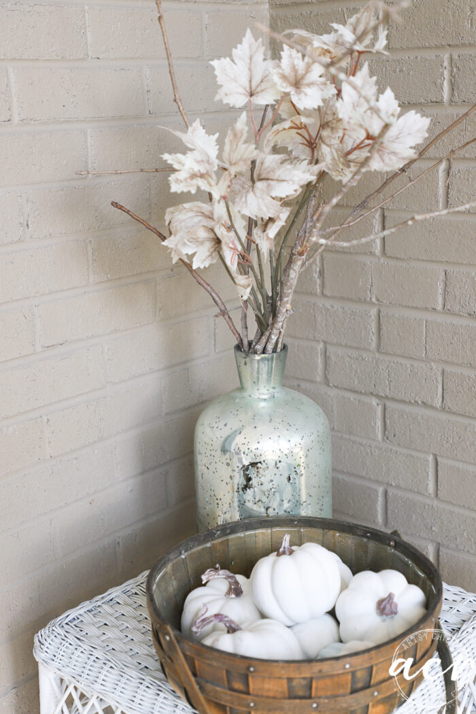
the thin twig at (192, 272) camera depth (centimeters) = 156.4
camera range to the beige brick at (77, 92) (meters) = 1.558
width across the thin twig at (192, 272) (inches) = 0.3
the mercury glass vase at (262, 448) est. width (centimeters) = 18.3
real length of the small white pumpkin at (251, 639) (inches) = 4.9
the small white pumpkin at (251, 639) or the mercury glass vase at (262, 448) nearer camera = small white pumpkin
